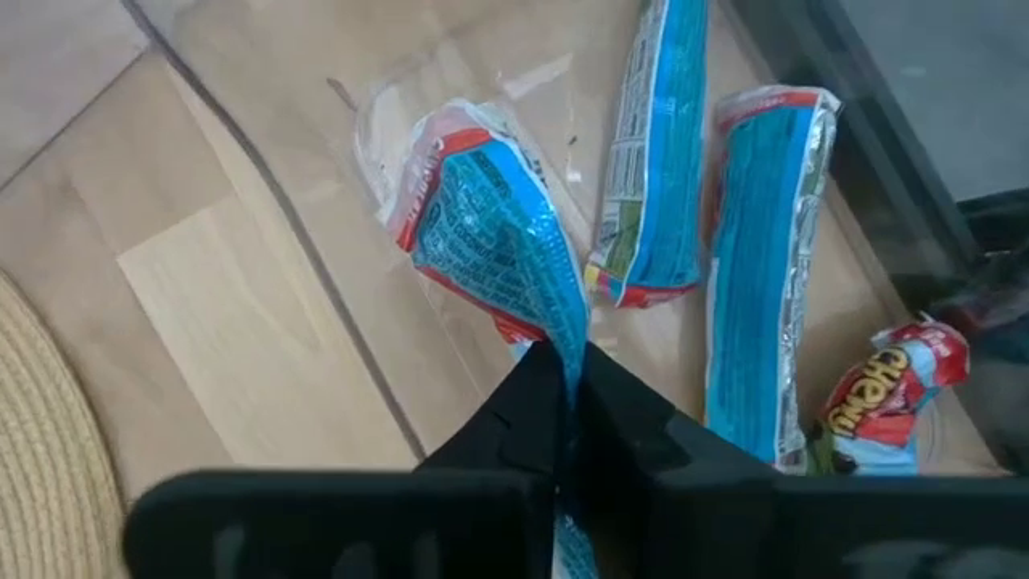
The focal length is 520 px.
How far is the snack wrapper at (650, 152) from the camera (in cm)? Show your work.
True size: about 3.0 cm
Edge pixels: (610, 152), (701, 154)
Size in pixels = sqrt((701 - 610)^2 + (154 - 152)^2) = 91 px
Depth = focal length * true size / size in pixels = 520 * 3.0 / 91 = 17.1 cm
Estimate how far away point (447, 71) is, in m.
0.186
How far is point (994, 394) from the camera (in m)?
0.184
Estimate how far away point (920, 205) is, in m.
0.185
